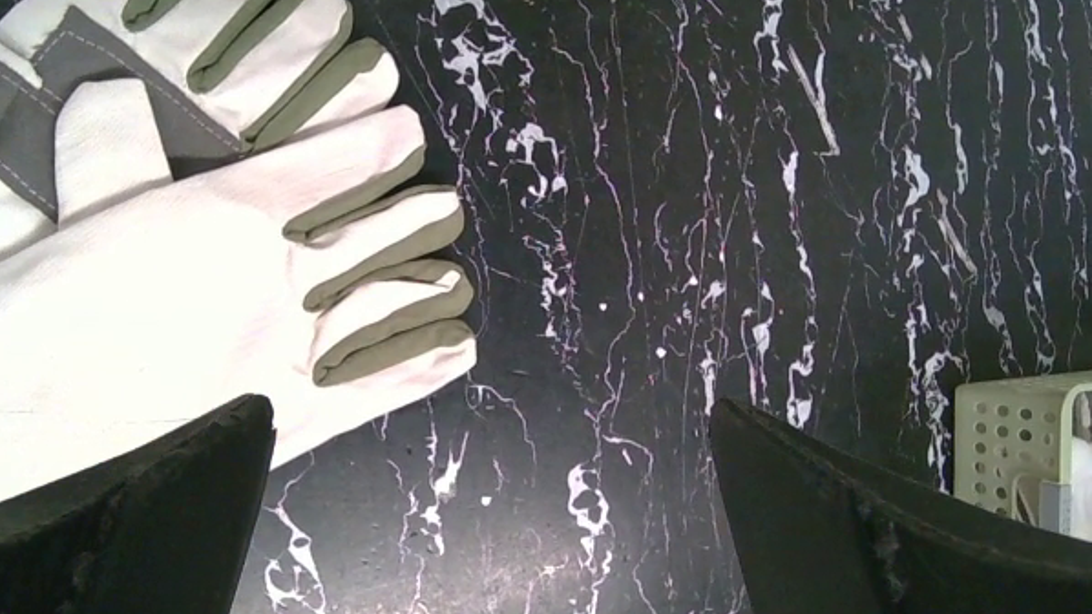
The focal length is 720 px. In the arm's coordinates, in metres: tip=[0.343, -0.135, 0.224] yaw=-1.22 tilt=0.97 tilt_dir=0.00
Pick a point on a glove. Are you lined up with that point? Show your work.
Glove: pixel (156, 311)
Going straight down, the gripper lands at: (300, 370)
Offset right in the picture ~ -0.061 m
Offset up in the picture ~ 0.025 m
Picture right, in the arm's axes = (cos(yaw), sin(yaw)) = (cos(-1.22), sin(-1.22)) = (0.344, -0.939)
Picture up, in the arm's axes = (-sin(yaw), cos(yaw)) = (0.939, 0.344)
Move = offset right * picture right + offset up * picture up = -0.061 * (0.344, -0.939) + 0.025 * (0.939, 0.344) = (0.002, 0.066) m
New position = tip + move = (0.343, -0.135) + (0.002, 0.066) = (0.345, -0.069) m
Distance to move = sqrt(0.002**2 + 0.066**2) = 0.066 m
Lined up (within 0.02 m)? 0.066 >= 0.02, so no
